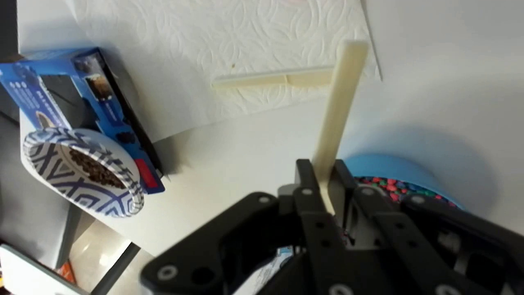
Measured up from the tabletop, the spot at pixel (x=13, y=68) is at 42 millimeters.
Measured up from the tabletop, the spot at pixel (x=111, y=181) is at 50 millimeters.
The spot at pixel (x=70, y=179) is 69 millimeters above the tabletop.
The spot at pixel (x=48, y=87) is 44 millimeters above the tabletop.
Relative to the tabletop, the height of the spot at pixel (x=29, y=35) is 0 millimeters.
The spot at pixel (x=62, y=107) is 44 millimeters above the tabletop.
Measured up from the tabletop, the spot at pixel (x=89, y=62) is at 34 millimeters.
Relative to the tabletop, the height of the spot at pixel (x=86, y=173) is 55 millimeters.
